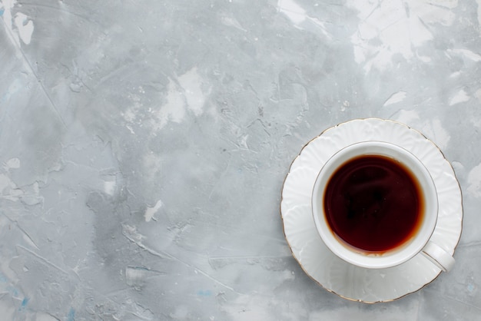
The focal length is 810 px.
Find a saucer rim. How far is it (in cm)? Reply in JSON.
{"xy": [333, 128], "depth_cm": 64.1}
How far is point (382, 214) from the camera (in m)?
0.622
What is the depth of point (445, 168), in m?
0.633
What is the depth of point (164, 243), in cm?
68.8
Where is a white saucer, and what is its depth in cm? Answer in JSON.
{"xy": [316, 247], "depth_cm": 64.1}
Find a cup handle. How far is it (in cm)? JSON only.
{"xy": [438, 256], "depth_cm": 58.5}
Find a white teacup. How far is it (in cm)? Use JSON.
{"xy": [415, 236], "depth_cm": 59.8}
